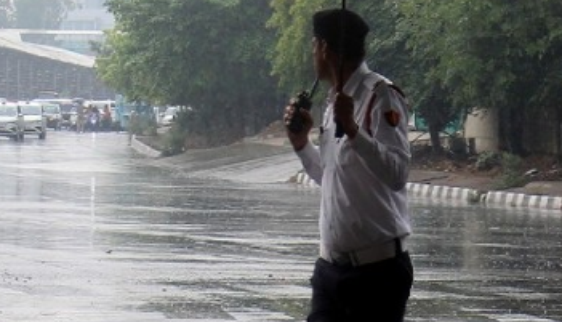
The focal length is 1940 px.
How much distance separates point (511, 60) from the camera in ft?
140

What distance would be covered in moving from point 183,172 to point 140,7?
1483cm

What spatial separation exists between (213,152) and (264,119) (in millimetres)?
9846

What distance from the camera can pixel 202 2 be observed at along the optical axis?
65241 mm

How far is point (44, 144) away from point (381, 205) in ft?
221

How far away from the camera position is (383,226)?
7.06m

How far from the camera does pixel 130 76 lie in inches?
3054

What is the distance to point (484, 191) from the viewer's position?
39076 millimetres

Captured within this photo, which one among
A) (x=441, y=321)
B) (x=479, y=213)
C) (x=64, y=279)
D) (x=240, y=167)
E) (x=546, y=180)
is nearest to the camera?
(x=441, y=321)

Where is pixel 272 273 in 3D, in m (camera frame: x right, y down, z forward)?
(-0.08, 1.07, 18.50)

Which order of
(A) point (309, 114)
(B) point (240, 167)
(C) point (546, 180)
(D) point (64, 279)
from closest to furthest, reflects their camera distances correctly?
(A) point (309, 114), (D) point (64, 279), (C) point (546, 180), (B) point (240, 167)

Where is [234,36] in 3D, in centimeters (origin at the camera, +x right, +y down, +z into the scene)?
(-158, -424, 6596)

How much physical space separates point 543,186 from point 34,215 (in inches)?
567

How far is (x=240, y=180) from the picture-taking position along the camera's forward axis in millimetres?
48569

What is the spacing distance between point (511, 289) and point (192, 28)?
4932 centimetres

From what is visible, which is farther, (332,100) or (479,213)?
(479,213)

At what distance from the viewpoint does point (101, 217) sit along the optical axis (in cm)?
2773

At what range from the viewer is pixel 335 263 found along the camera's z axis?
23.4 ft

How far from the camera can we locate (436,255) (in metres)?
21.5

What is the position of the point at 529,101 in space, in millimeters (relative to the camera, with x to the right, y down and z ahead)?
(5564, -1327, 43906)

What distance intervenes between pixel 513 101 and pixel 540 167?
1676 millimetres

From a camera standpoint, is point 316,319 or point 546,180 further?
point 546,180

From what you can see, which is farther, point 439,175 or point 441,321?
point 439,175
